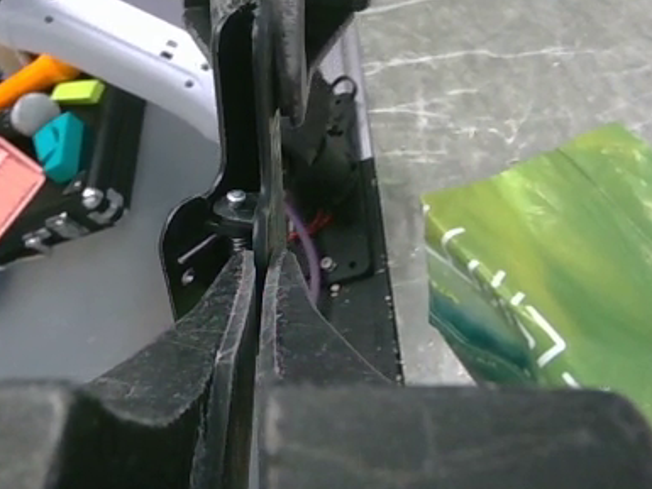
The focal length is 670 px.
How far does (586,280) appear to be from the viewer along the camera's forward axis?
0.30m

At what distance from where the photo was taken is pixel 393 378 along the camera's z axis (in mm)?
507

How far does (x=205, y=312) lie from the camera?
0.348 feet

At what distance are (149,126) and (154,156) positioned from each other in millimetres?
54

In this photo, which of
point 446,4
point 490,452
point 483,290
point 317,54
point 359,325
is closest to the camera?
point 490,452

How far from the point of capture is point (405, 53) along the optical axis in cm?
64.8

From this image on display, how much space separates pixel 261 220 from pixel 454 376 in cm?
37.3

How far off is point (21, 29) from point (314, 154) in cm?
23.1

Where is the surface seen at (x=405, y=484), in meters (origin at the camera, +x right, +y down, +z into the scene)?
(0.004, 0.011, 0.032)

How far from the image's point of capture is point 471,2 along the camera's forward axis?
2.087 ft

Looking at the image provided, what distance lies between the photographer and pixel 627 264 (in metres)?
0.30

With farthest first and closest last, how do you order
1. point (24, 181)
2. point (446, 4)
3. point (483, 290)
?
point (24, 181) > point (446, 4) > point (483, 290)

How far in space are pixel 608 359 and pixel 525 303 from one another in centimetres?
3.7

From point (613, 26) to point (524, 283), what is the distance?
14.31 inches

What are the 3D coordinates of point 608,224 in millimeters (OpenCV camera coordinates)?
(130, -10, 313)

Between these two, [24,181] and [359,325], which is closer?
[359,325]

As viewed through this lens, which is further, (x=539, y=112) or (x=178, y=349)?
(x=539, y=112)

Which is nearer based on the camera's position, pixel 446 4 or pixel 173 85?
pixel 173 85

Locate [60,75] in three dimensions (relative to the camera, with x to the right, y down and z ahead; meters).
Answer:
(-0.320, -0.203, 0.769)

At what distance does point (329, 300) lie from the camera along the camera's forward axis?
56.2 cm

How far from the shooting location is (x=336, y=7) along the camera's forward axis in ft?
0.66

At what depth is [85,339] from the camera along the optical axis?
67.4cm

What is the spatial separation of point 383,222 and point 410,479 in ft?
1.78
